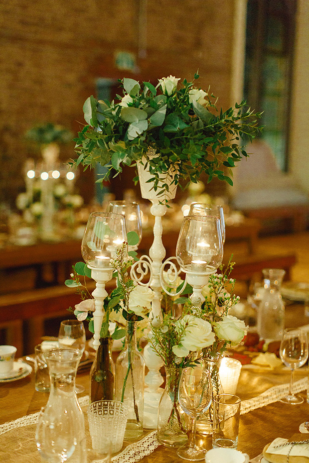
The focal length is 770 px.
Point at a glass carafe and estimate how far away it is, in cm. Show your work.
Location: (62, 412)
Edges: (61, 462), (62, 349)
Span in the image = √((62 − 61)² + (462 − 349)²) = 113 px
Physical span ≈ 20.3 cm
Distance from the camera = focal length × physical span / span in the image = 770 × 20.3 / 113 = 138.3 cm
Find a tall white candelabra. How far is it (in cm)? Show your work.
Location: (162, 283)
Edges: (154, 426), (168, 173)
Span in the image = √((168 − 154)² + (426 − 173)²) = 253 px
Physical span ≈ 54.9 cm
Distance from the camera = focal length × physical span / span in the image = 770 × 54.9 / 253 = 167.1 cm
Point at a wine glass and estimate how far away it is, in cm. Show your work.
Location: (194, 405)
Edges: (191, 460), (197, 365)
Span in the image = √((197 − 191)² + (460 − 365)²) = 95 px
Physical span ≈ 18.8 cm
Distance from the camera = focal length × physical span / span in the image = 770 × 18.8 / 95 = 152.4 cm
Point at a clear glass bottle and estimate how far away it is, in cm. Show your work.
Location: (130, 382)
Edges: (128, 321), (132, 437)
Span in the image = √((132 − 128)² + (437 − 321)²) = 116 px
Physical span ≈ 23.7 cm
Distance from the camera = focal length × physical span / span in the image = 770 × 23.7 / 116 = 157.3 cm
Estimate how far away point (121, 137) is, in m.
1.593
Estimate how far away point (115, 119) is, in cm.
157.3
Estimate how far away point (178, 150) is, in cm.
157.2
